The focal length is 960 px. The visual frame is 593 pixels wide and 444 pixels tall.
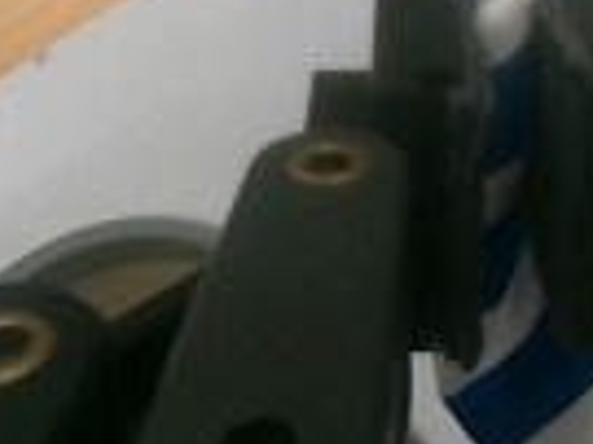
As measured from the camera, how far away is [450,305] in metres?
0.092

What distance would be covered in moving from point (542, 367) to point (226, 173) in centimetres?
18.4

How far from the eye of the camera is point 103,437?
2.73 inches

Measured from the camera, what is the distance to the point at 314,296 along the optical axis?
67mm

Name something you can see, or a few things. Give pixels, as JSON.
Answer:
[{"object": "white hem", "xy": [502, 10]}]

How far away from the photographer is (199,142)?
286 millimetres

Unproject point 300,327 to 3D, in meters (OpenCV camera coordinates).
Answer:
(0.001, 0.007, 0.065)

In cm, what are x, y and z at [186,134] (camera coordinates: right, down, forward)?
(-3.1, -2.6, 28.8)

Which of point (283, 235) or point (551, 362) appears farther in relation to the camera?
point (551, 362)

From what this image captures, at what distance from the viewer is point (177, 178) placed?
283 millimetres

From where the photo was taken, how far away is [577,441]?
0.104m

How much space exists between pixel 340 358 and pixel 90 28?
0.263 meters

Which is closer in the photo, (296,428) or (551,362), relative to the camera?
(296,428)

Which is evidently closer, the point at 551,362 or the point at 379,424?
the point at 379,424

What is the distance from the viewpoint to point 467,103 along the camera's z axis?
85mm

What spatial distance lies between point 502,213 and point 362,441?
0.180 ft

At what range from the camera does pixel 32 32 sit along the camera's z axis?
336mm
